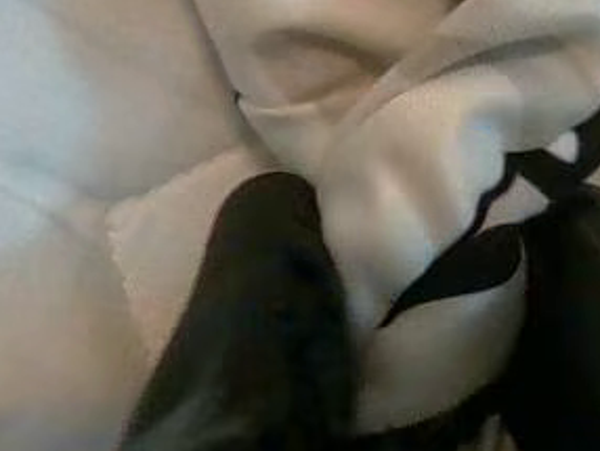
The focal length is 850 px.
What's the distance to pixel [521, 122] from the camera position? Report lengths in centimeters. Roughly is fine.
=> 7
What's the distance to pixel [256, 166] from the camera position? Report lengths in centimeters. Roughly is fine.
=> 10
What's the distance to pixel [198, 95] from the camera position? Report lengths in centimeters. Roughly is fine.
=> 10
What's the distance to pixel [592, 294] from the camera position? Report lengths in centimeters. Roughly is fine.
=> 7
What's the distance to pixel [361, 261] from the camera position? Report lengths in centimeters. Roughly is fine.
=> 7
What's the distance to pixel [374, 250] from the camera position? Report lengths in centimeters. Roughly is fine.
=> 7
